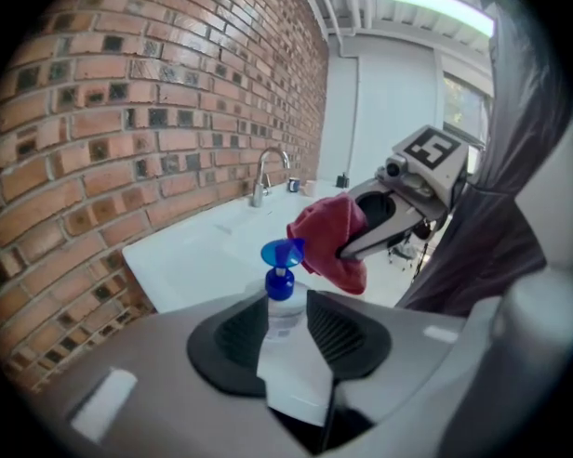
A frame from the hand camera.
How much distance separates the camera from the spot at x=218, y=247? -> 36.1 cm
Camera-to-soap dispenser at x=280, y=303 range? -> 13.5 cm
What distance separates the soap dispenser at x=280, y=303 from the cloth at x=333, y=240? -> 8.5 cm
